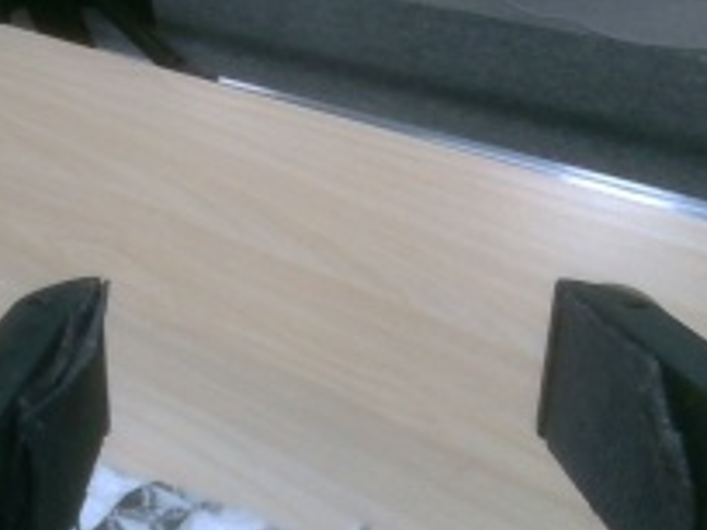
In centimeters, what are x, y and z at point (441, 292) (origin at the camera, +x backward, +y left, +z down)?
(-40.0, -4.4, 1.5)

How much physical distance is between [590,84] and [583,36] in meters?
0.145

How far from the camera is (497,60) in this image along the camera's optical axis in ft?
5.008

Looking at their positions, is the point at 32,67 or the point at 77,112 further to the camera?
the point at 32,67

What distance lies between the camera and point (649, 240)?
0.414 metres

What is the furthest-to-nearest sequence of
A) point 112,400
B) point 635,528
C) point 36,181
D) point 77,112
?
point 77,112, point 36,181, point 112,400, point 635,528

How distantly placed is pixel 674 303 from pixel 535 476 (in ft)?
0.387

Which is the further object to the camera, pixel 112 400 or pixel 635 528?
pixel 112 400

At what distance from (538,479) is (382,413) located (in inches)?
2.86

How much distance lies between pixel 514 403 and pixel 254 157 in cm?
22.5

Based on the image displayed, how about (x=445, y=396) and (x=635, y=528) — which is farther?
(x=445, y=396)

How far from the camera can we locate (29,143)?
19.75 inches

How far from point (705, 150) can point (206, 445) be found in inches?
47.85

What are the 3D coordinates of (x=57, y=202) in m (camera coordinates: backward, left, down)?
(-0.463, 0.190, -0.040)

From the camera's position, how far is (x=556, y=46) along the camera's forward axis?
5.039ft

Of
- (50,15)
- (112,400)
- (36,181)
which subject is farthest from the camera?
(50,15)

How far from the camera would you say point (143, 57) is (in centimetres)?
157.6

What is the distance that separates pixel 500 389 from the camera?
1.189 feet

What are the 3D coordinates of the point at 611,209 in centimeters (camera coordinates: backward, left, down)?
(-42.9, -13.8, -3.0)

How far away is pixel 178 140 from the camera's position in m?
0.492

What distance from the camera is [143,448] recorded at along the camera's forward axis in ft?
1.150

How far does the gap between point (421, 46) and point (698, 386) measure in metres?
1.569

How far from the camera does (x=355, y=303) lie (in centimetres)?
39.8
